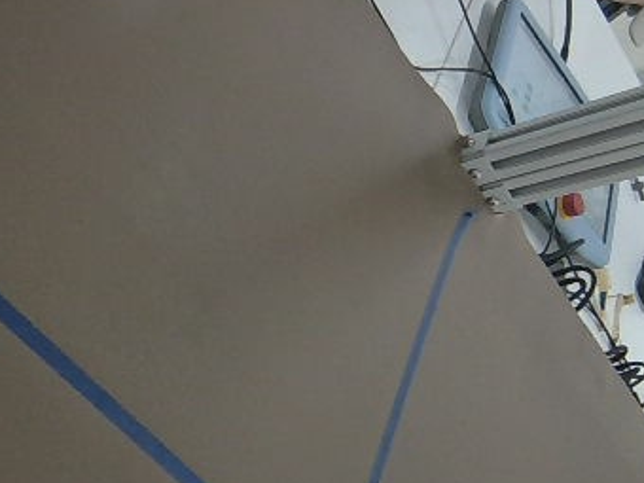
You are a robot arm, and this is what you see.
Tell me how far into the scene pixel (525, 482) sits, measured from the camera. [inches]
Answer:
Depth: 28.5 in.
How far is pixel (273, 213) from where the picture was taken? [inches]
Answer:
Pixel (273, 213) sits about 21.8 in away.
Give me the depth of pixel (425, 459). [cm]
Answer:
About 62.5 cm from the camera.
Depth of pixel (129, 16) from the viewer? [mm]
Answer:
About 492 mm.
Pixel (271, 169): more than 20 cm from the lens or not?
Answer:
Yes.
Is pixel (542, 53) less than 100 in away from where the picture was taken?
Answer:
Yes.
